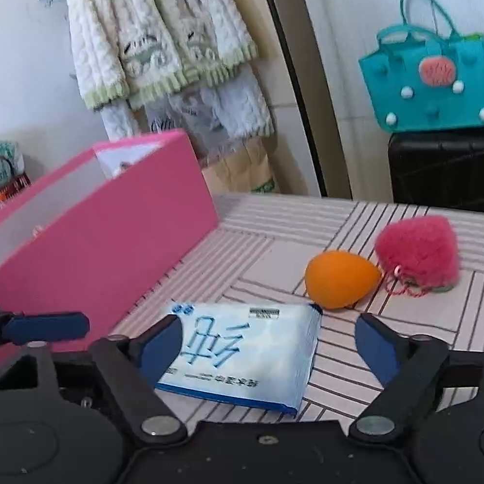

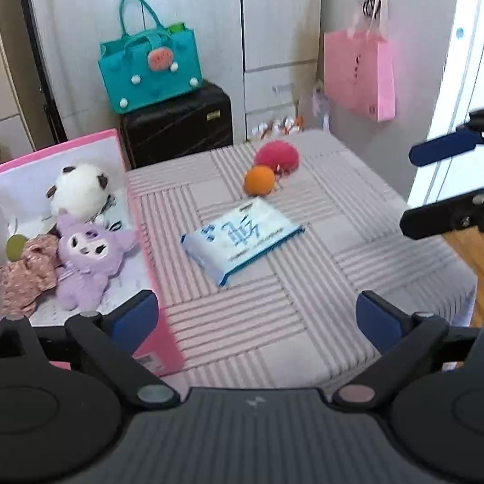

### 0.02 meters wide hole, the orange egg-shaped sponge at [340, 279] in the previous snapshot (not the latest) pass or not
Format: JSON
{"estimate": false}

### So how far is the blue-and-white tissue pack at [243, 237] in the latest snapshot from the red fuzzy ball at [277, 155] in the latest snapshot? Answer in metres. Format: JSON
{"estimate_m": 0.159}

